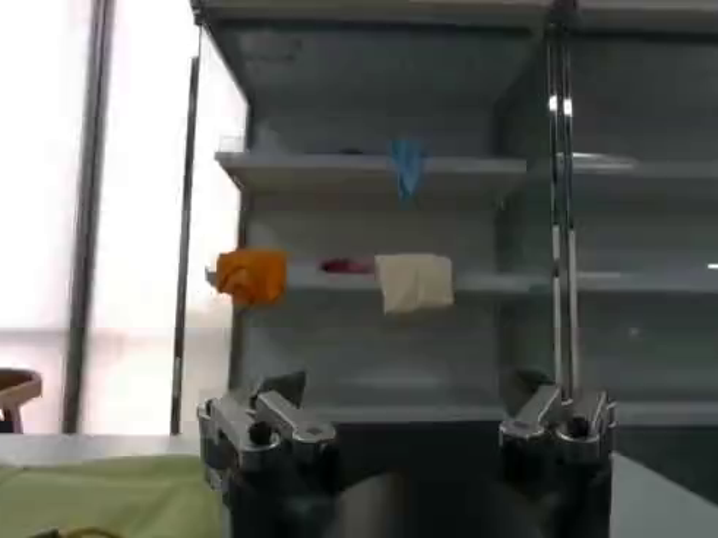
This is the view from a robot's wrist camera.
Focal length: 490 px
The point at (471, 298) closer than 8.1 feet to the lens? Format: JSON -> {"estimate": true}
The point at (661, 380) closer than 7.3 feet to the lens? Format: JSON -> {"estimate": true}
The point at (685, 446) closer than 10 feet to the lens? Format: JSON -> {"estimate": true}
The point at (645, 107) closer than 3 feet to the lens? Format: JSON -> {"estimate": false}
